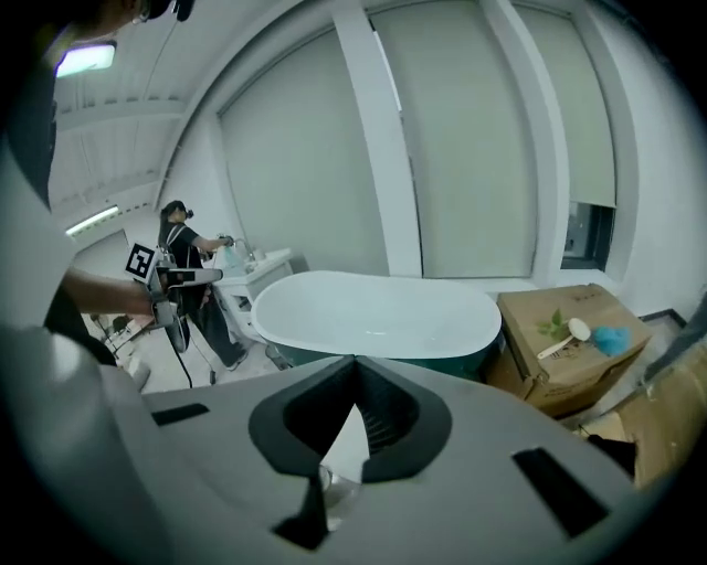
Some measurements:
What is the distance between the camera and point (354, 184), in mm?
1149 mm
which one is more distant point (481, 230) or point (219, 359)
Point (219, 359)
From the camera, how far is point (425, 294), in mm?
1029 mm
